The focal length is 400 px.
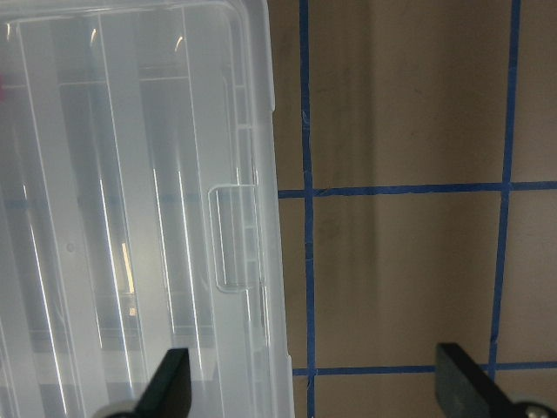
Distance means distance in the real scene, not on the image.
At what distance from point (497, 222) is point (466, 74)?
0.181 metres

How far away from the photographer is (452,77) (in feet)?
1.515

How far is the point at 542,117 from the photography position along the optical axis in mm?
468

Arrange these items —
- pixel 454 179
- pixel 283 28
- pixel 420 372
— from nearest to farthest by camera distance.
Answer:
1. pixel 283 28
2. pixel 454 179
3. pixel 420 372

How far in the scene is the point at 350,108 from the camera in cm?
47.0

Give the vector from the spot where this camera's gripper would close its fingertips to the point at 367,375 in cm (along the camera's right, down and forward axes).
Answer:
(10.4, 16.3, 37.5)

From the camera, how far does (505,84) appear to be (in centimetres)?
46.2

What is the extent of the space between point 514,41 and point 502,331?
35.4 centimetres

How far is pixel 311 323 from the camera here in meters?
0.521

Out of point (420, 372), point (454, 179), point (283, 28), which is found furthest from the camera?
point (420, 372)

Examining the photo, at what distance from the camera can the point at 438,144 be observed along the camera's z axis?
0.476 m

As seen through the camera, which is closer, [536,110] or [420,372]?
[536,110]

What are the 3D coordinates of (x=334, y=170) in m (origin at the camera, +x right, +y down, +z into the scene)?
(0.065, -0.046, 0.484)

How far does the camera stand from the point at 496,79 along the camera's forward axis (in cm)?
46.1

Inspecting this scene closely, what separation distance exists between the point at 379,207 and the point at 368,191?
0.024 metres

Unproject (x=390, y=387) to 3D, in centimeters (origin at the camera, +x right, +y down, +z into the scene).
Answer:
(14.6, 23.8, 53.8)

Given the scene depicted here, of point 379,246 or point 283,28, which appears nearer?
point 283,28

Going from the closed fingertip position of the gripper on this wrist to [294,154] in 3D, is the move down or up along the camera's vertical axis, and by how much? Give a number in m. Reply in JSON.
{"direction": "up", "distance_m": 0.122}

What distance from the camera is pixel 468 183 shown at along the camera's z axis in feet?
1.589

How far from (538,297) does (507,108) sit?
0.241 m

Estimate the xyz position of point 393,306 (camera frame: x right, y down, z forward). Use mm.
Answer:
(145, 125, 516)

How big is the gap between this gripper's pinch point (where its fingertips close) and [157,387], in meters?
0.064

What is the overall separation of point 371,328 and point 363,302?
0.038 meters

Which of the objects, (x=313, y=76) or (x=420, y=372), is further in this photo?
(x=420, y=372)

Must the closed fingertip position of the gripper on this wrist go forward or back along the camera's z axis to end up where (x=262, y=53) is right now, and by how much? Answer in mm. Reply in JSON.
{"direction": "forward", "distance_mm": 152}

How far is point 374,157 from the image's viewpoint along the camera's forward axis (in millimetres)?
480

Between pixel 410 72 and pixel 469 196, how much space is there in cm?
16.3
